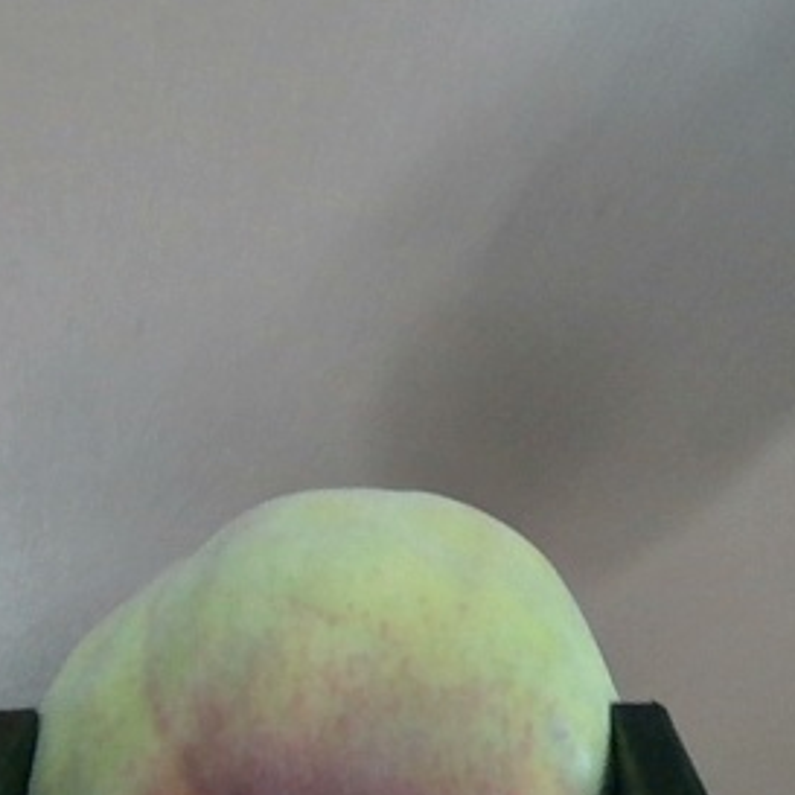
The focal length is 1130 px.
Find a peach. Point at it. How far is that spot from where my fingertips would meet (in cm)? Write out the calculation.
Where the fingertips would meet: pixel (325, 738), depth ≈ 16.4 cm
Peach: pixel (318, 776), depth ≈ 12.8 cm
Ahead = object depth - fingertip depth = 12.8 - 16.4 = -3.6 cm
Right of the fingertips ≈ 0.2 cm
Down from the fingertips ≈ -0.9 cm
Distance = √(ahead² + right² + down²) = √((-3.6)² + 0.2² + (-0.9)²) = 3.7 cm
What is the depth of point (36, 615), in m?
0.26
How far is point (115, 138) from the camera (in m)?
0.24
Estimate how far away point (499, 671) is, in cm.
13.6
